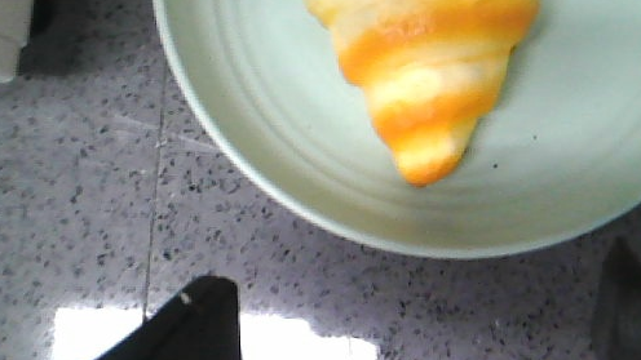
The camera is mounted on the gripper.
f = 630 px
- Let me know the depth of the plate near 628,69. No need to be exact.
- 22cm
- Work out how much the end effector should move sideways and vertically to point at the plate near 628,69. No need to be exact.
- 7cm right / 2cm up
